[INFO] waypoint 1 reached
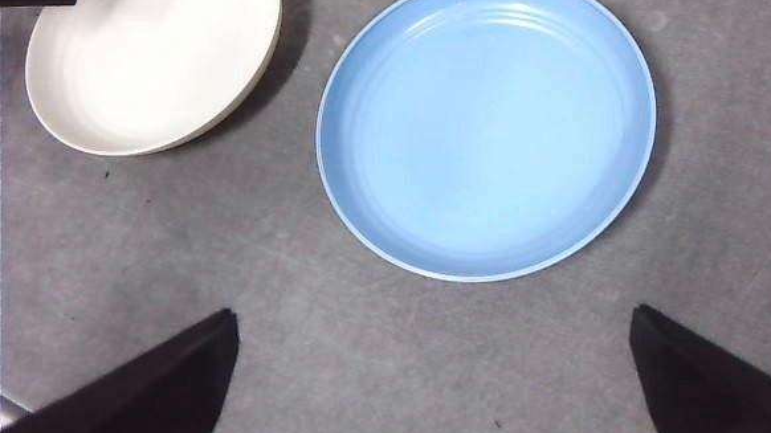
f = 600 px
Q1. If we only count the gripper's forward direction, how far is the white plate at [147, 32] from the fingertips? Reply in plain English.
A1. Roughly 36.5 cm ahead of the tips.

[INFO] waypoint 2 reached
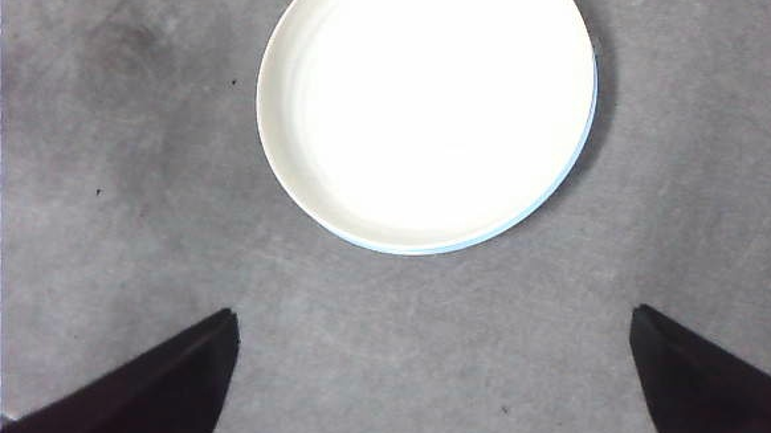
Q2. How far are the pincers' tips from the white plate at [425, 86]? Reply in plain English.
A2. Around 27.2 cm, I'd say.

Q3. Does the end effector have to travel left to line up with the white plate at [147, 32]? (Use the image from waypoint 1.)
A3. Yes.

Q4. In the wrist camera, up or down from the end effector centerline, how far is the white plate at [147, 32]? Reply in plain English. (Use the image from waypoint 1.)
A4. Moving 1.4 cm up aligns it.

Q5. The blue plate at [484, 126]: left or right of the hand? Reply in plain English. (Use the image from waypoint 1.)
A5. Right for the blue plate at [484, 126].

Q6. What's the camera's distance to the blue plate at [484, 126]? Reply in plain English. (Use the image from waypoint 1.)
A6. Maybe 37.2 cm.

